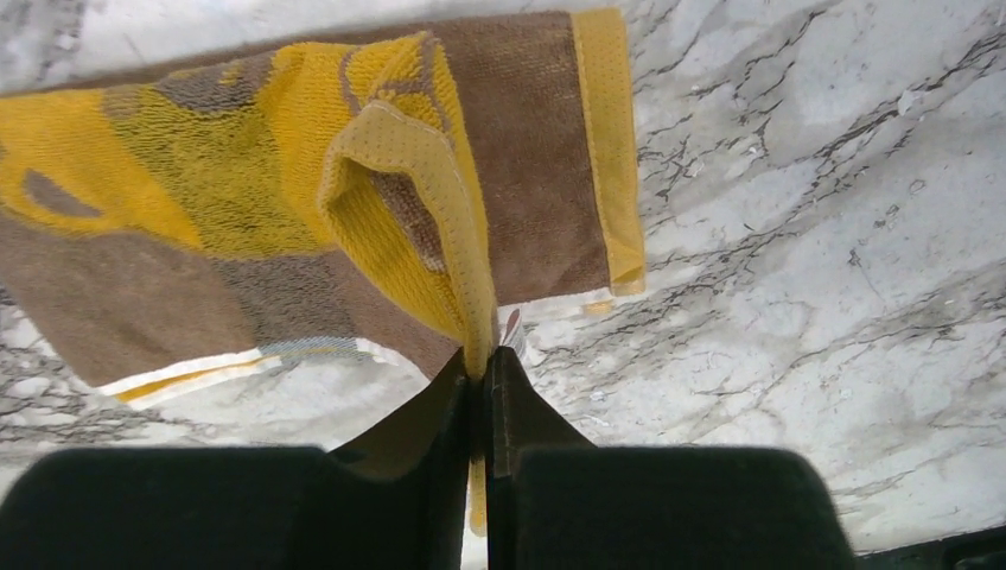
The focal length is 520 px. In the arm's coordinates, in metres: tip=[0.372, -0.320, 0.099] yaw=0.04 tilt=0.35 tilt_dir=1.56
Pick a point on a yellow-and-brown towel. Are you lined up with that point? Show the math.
Yellow-and-brown towel: pixel (298, 201)
Going straight down, the gripper lands at: (484, 250)
Offset right in the picture ≈ -0.069 m
Offset up in the picture ≈ 0.024 m
Picture right, in the arm's axes = (cos(yaw), sin(yaw)) = (cos(0.04), sin(0.04)) = (0.999, 0.040)
Picture up, in the arm's axes = (-sin(yaw), cos(yaw)) = (-0.040, 0.999)
Move = offset right × picture right + offset up × picture up = -0.069 × (0.999, 0.040) + 0.024 × (-0.040, 0.999) = (-0.070, 0.021) m
Target = tip + move = (0.372, -0.320) + (-0.070, 0.021) = (0.302, -0.299) m
Distance to move = √((-0.070)² + 0.021²) = 0.073 m
Lined up (within 0.02 m)? 0.073 ≥ 0.02, so no
